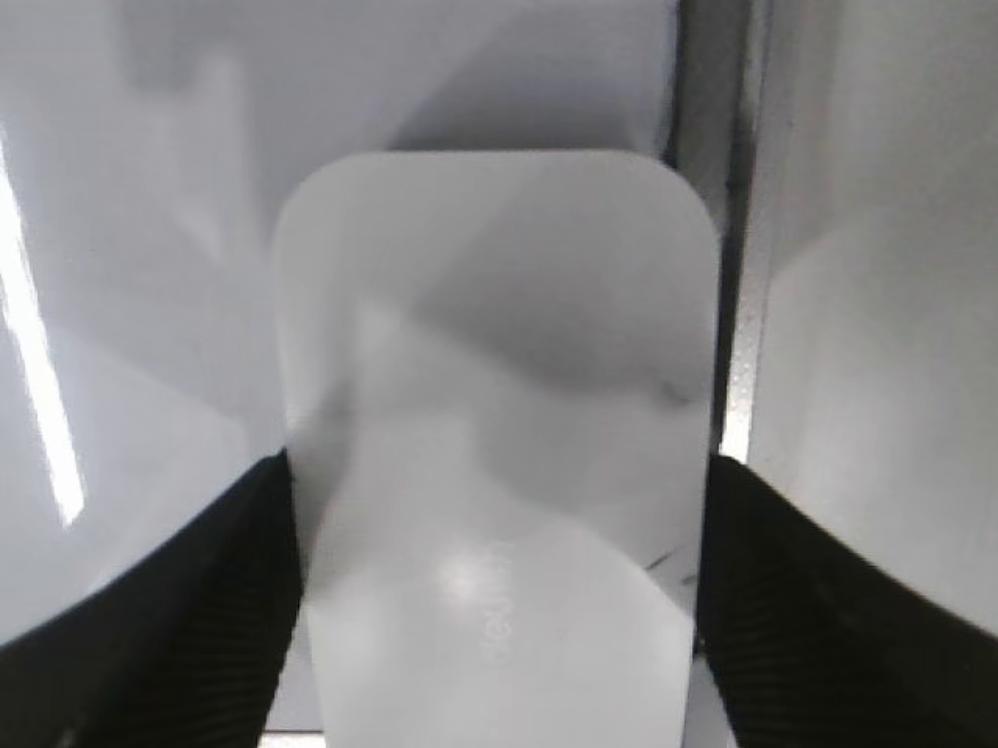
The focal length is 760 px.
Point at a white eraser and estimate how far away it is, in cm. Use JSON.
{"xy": [499, 391], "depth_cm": 10.5}
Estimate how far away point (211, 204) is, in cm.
13.0
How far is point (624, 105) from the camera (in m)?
0.12
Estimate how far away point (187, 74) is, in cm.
12.2
